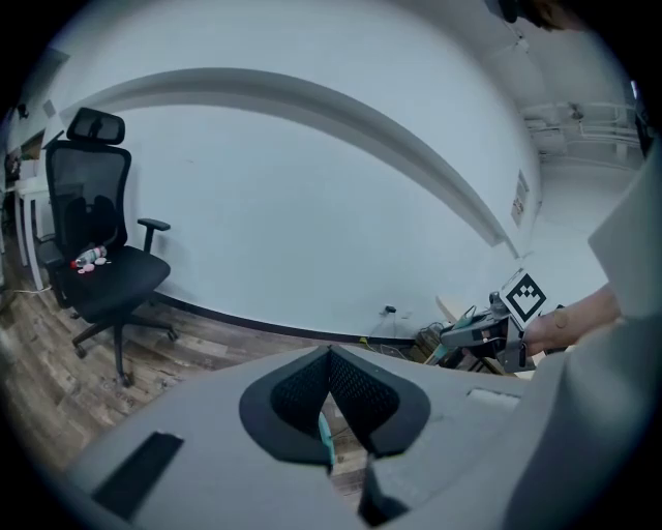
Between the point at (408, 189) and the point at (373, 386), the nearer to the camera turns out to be the point at (373, 386).
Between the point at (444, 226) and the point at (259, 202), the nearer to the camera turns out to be the point at (259, 202).
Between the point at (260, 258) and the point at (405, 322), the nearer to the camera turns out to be the point at (260, 258).
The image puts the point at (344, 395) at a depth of 81 mm.
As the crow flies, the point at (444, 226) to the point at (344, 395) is 1333 mm.
